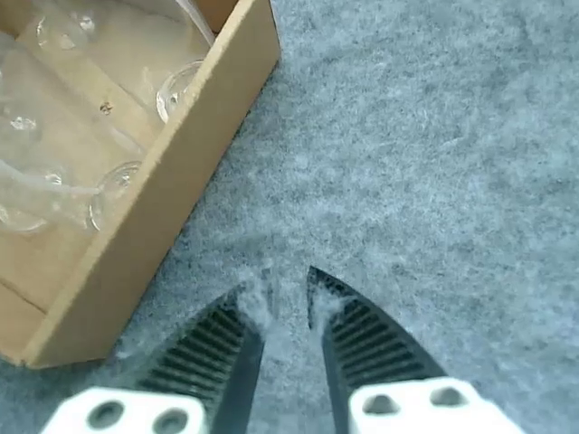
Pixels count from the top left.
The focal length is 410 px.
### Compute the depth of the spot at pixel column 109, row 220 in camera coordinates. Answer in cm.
12.9 centimeters

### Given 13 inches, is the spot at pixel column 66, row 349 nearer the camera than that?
yes

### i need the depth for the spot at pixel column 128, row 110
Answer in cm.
18.9 centimeters

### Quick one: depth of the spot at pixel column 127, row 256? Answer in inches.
5.6 inches

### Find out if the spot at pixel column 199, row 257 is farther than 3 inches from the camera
yes

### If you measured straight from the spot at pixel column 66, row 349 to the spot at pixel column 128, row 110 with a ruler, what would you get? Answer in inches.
4.2 inches

